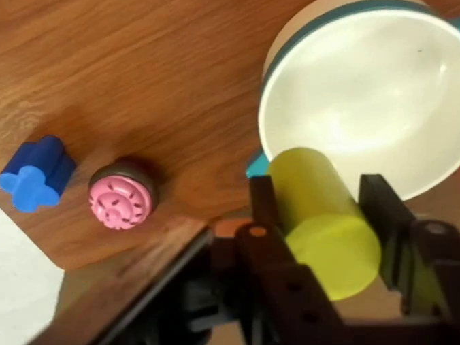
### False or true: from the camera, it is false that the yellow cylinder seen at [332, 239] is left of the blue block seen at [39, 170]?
true

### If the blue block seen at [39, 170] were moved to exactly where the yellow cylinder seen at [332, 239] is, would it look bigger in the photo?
yes

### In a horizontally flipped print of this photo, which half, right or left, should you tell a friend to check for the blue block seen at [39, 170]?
right

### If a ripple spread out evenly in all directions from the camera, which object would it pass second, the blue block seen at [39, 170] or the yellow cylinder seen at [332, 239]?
the blue block

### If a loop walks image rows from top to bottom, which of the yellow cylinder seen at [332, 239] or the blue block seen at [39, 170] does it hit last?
the yellow cylinder

